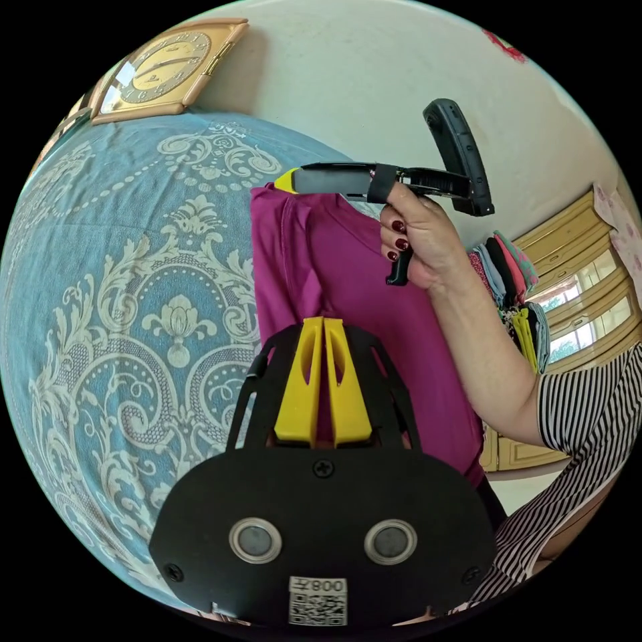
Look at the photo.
Q: For this image, determine the depth of the surface at (209, 420).
A: Around 6.2 inches.
Q: Could you estimate how far the surface at (273, 254) is from the camera?
A: Around 10.0 inches.
Q: Given the surface at (158, 323) and the surface at (410, 297), return the one farther from the camera.
A: The surface at (410, 297).
